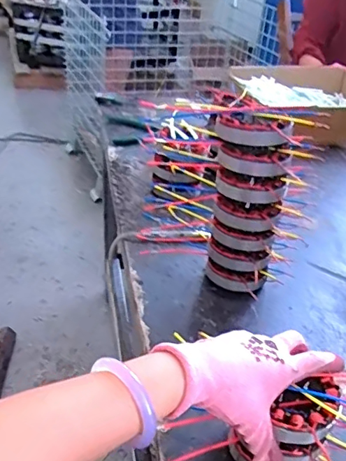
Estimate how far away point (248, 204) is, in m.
0.613
